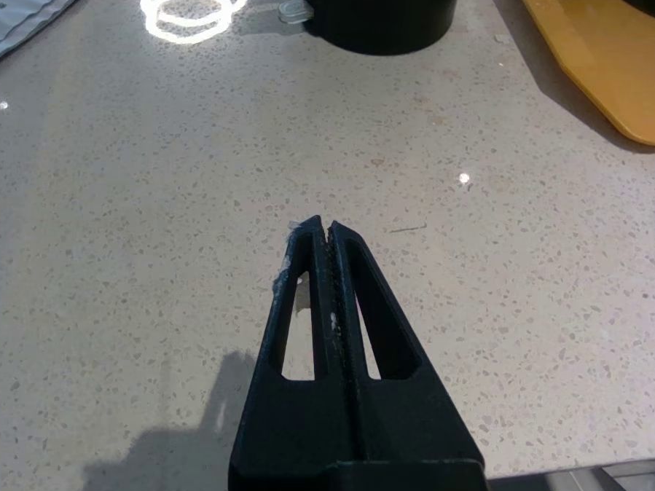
Prompt: Assess if the spot at pixel (586, 171) is at a larger distance from the camera than the speckled stone counter at (179, 279). Return a boolean.
Response: True

Prompt: Along the viewing direction, how far away is the spot at pixel (570, 483)?
Response: 25.7 centimeters.

Prompt: Distance of the spot at pixel (107, 338) from the lens?
Response: 26.6 centimeters.

Prompt: How far is the spot at pixel (12, 92) from me, looking through this camera?
Response: 36.5 centimeters.

Prompt: Let me check the distance from the spot at pixel (586, 171) to the speckled stone counter at (179, 279).
Response: 29.6 centimeters.

Prompt: Find the depth of the spot at pixel (617, 263).
Response: 31.7 centimeters.

Prompt: Depth reading at the spot at pixel (643, 167)?
Response: 36.1 centimeters.

